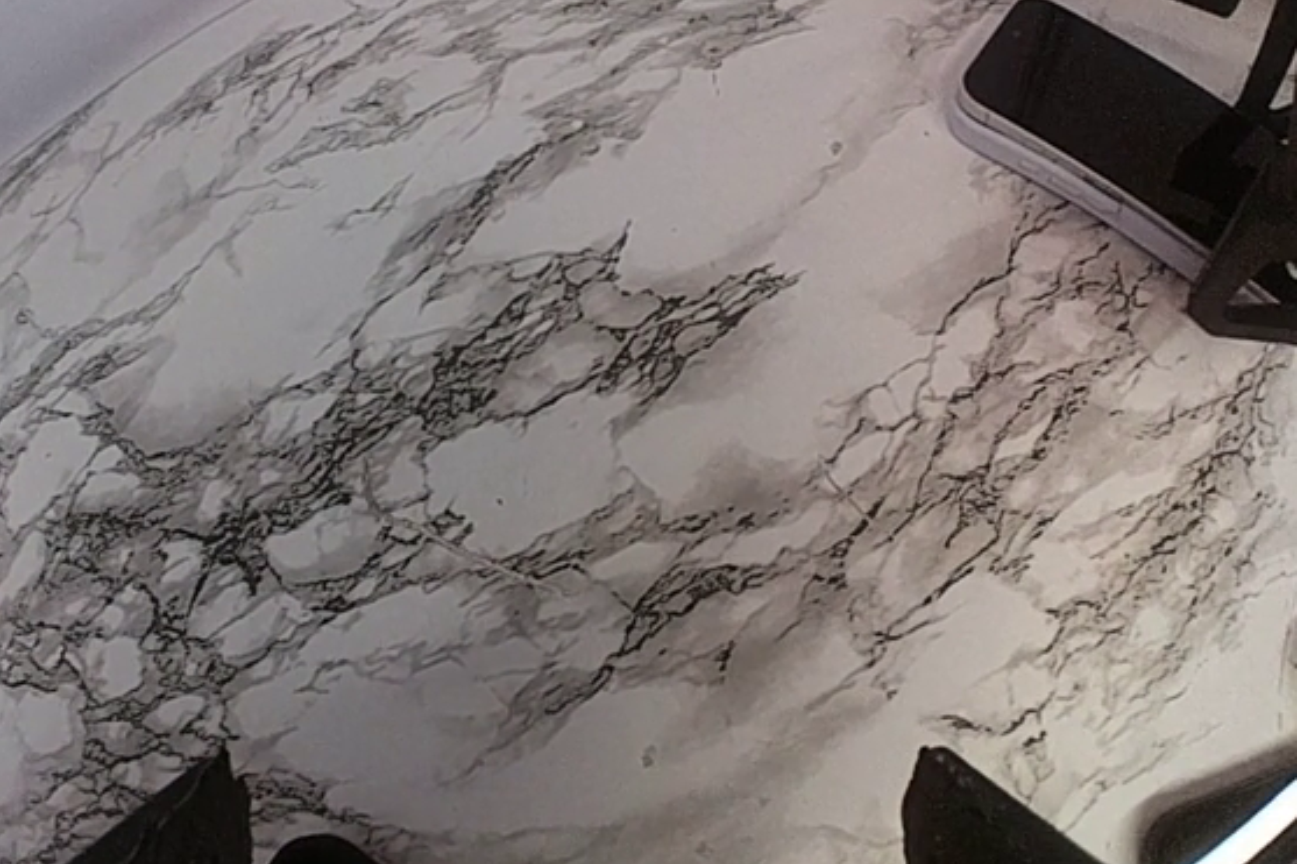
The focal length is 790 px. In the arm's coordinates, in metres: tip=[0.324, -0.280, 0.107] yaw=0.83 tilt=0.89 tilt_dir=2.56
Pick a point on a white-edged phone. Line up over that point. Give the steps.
White-edged phone: at (1100, 117)
Going straight down, the gripper lands at: (656, 781)
Error right in the picture ≈ 0.169 m
Error up in the picture ≈ 0.186 m
Picture right, in the arm's axes = (cos(yaw), sin(yaw)) = (cos(0.83), sin(0.83)) = (0.675, 0.738)
Picture up, in the arm's axes = (-sin(yaw), cos(yaw)) = (-0.738, 0.675)
Move = error right * picture right + error up * picture up = 0.169 * (0.675, 0.738) + 0.186 * (-0.738, 0.675) = (-0.023, 0.250) m
Target = tip + move = (0.324, -0.280) + (-0.023, 0.250) = (0.301, -0.030) m
Distance to move = sqrt((-0.023)^2 + 0.250^2) = 0.251 m
Lined up before moving (within 0.02 m)? 0.251 >= 0.02, so no
